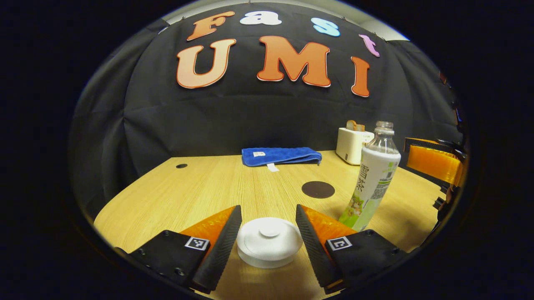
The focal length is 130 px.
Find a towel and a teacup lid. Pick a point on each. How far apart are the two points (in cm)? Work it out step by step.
Towel: at (281, 155), depth ≈ 60.3 cm
Teacup lid: at (269, 241), depth ≈ 12.2 cm
Gap across the image ≈ 11.9 cm
Depth gap = 60.3 − 12.2 = 48.1 cm
Distance = √(gap across the image² + depth gap²) = √(11.9² + 48.1²) = 49.6 cm
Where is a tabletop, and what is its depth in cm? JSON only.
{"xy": [200, 187], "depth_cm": 36.8}
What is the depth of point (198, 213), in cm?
24.9
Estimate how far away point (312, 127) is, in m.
0.62
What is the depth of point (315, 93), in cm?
55.0
